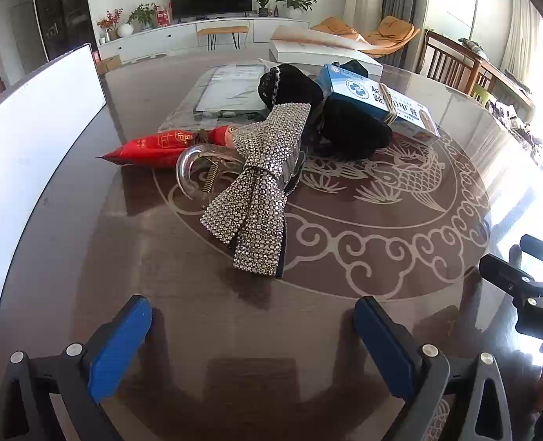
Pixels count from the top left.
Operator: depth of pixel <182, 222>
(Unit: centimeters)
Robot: Estimated at 14.2cm.
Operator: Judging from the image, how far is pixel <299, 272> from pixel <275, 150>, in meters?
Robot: About 0.065m.
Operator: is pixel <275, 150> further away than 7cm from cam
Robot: Yes.
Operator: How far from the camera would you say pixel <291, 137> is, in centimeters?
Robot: The depth is 10.8cm.
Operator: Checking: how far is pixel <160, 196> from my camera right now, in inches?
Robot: Approximately 6.0in.
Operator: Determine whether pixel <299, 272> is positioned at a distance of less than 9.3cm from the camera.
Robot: No.
